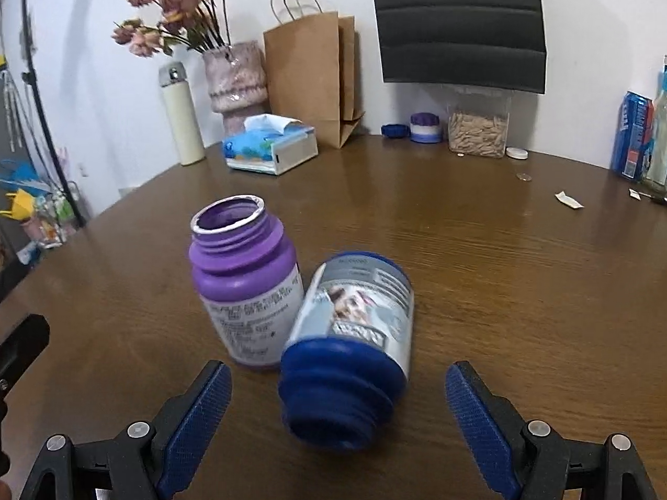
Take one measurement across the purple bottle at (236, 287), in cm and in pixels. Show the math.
True span ≈ 5.7 cm
Endpoints: (203, 303), (296, 260)
Span in the image = √((296 − 203)² + (303 − 260)²) = 102 px
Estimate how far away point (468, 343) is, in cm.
19.7
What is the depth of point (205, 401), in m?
0.087
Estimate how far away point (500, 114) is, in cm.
41.7
